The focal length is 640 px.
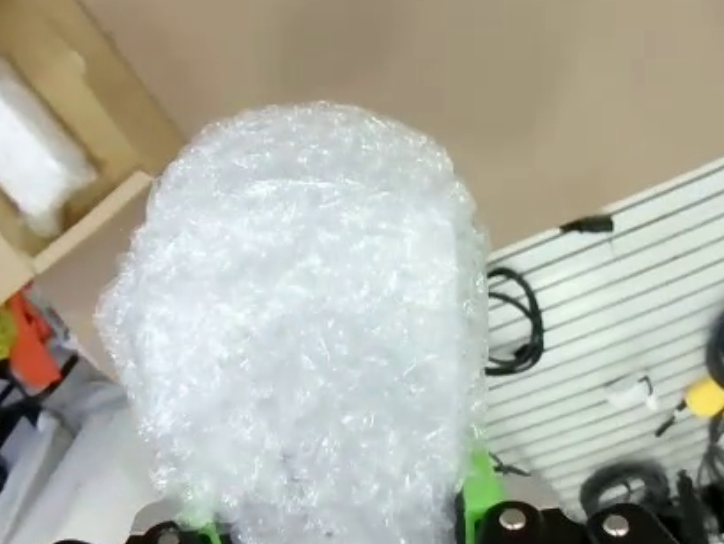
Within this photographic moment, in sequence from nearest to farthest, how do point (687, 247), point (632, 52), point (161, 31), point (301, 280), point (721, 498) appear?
point (301, 280) < point (632, 52) < point (161, 31) < point (687, 247) < point (721, 498)

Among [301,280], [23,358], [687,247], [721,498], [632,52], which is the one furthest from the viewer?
[23,358]

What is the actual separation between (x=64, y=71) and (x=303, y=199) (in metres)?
0.568

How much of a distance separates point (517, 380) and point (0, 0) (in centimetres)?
77.5

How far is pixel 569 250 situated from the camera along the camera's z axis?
749 mm

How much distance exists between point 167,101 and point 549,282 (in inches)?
19.35

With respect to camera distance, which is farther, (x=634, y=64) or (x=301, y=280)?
(x=634, y=64)

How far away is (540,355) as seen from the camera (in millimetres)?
814

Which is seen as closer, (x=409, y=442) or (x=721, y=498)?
(x=409, y=442)

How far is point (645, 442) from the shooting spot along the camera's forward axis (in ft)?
2.894

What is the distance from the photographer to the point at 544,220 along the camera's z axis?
1.955 ft

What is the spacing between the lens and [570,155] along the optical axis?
0.560 m

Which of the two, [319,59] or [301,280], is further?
[319,59]

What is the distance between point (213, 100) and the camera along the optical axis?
22.49 inches

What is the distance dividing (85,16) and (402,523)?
57.1cm

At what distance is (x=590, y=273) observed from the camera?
761 millimetres

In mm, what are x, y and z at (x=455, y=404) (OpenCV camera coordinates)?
(17, 24, 112)

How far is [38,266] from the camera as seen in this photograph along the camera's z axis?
0.579 meters

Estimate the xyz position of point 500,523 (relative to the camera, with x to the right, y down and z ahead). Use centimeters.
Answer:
(2.5, 4.4, 10.6)

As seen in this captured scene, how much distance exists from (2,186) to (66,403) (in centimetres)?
164.3

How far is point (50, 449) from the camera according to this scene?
6.278ft

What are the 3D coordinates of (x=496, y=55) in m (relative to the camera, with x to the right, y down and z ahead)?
(0.116, -0.185, 0.525)

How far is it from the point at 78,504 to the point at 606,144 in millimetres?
1618
